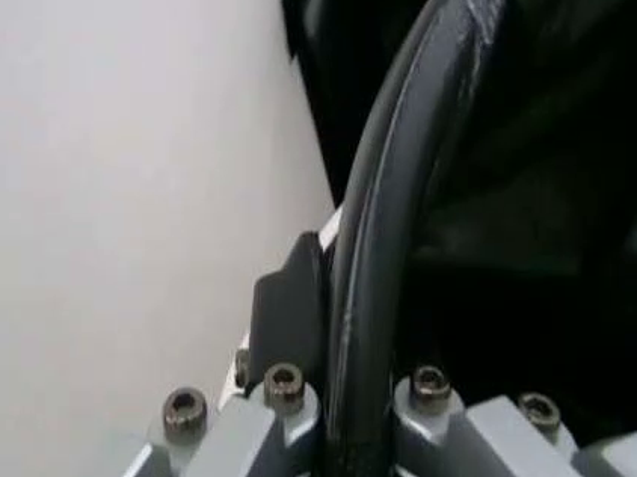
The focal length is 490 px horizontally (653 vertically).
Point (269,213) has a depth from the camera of 429 millimeters.
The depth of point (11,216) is 343 millimeters.
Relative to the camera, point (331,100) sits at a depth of 420 millimeters.
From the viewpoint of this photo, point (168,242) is 396 millimeters away.
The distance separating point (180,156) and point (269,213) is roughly 86 millimeters.
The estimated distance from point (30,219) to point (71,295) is 53 millimeters.
